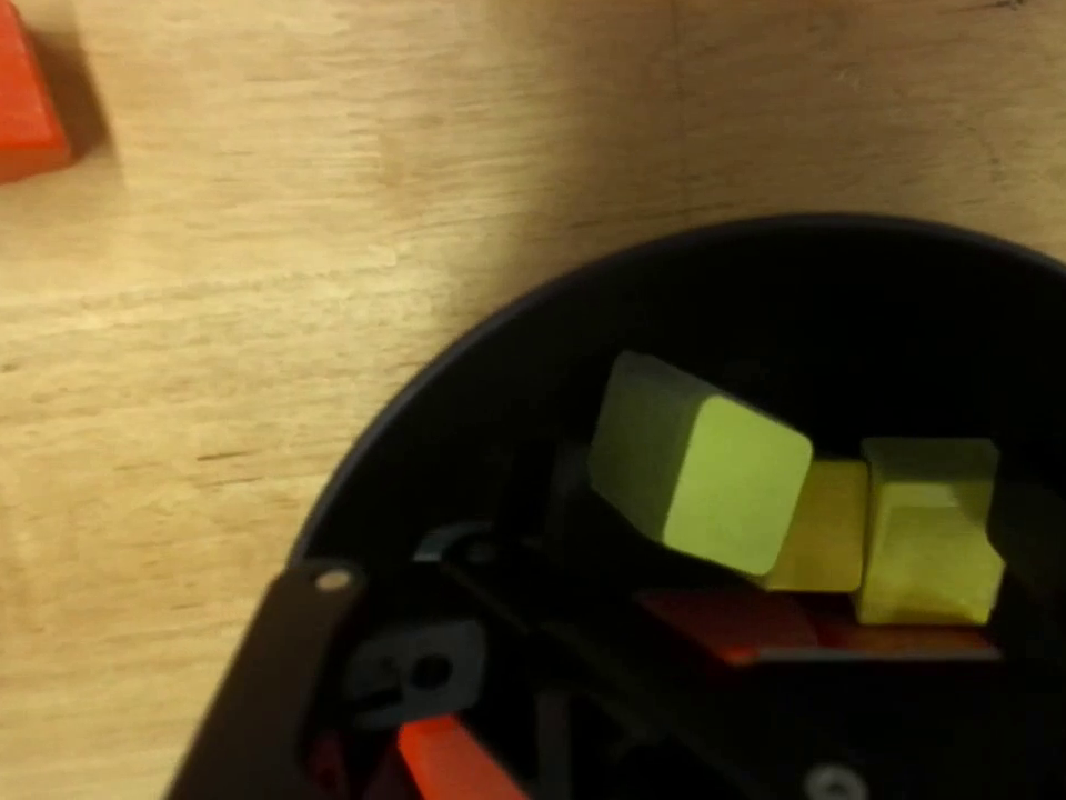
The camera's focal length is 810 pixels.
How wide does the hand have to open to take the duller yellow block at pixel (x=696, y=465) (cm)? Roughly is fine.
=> ~3 centimeters
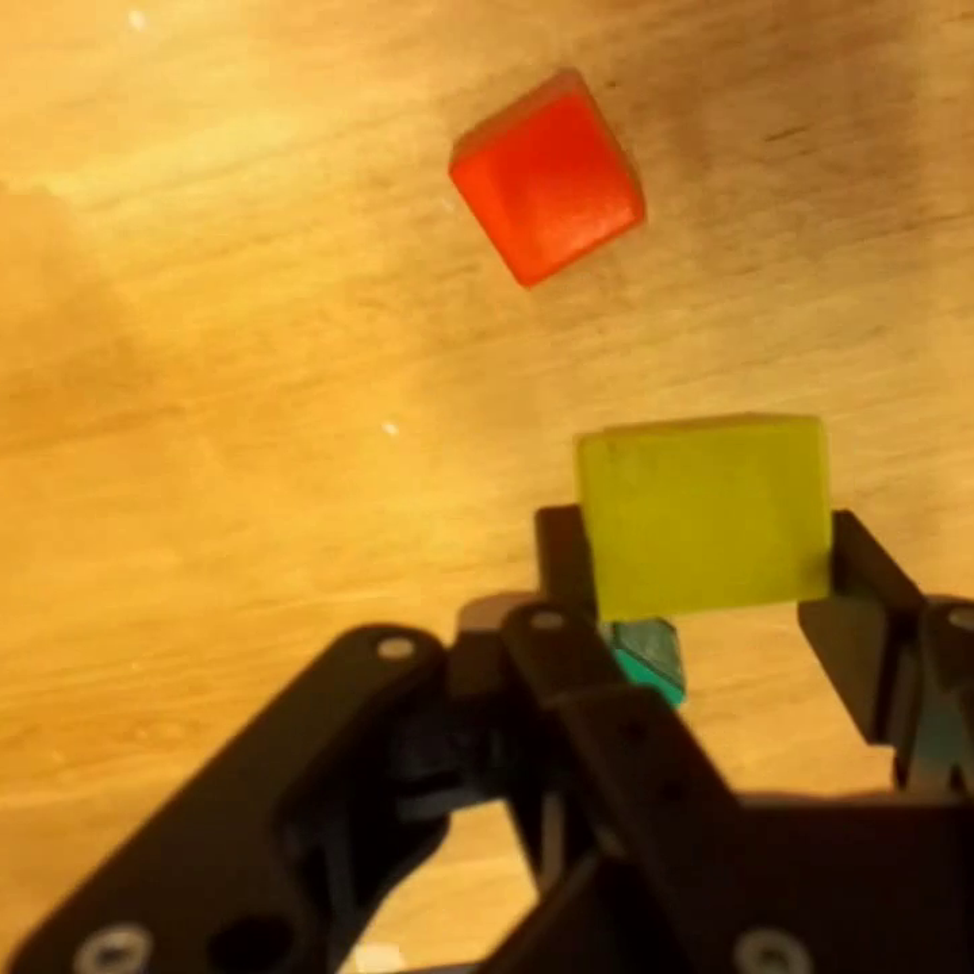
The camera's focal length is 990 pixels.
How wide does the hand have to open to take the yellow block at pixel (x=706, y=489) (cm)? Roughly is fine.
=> ~4 centimeters
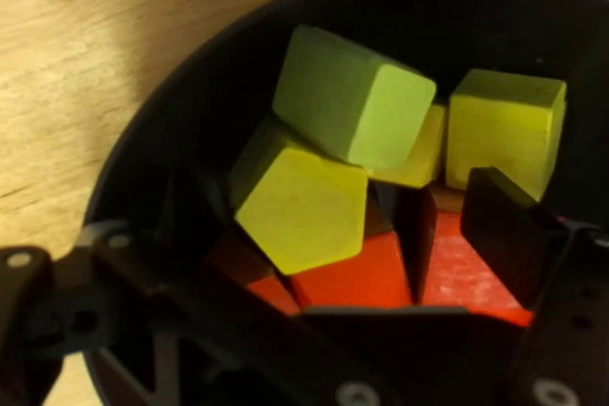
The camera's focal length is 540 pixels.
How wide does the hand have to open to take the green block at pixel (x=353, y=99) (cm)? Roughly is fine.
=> ~3 centimeters
